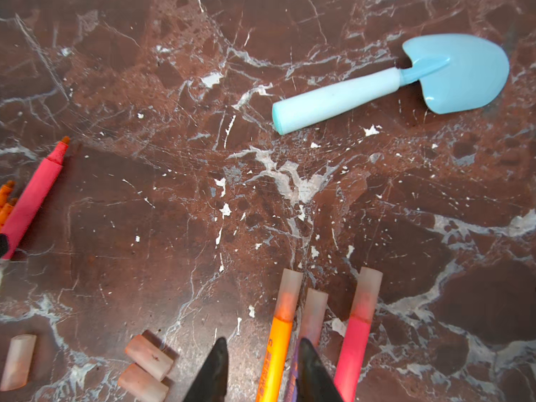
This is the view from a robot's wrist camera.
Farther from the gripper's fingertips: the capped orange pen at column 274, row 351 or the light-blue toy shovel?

light-blue toy shovel

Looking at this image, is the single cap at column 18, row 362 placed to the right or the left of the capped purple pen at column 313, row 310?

left

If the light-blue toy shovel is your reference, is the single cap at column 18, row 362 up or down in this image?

down

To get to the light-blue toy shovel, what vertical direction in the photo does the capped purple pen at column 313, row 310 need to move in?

up

